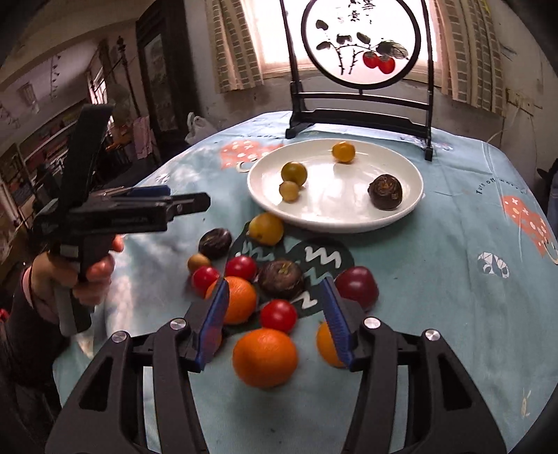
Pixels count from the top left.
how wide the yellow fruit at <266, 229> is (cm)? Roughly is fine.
Looks like 4 cm.
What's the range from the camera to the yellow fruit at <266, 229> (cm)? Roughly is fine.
Around 23 cm.
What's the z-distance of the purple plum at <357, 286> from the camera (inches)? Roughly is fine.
Roughly 6 in.
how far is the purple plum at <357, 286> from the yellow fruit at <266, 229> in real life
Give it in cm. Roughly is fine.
Roughly 12 cm in a straight line.
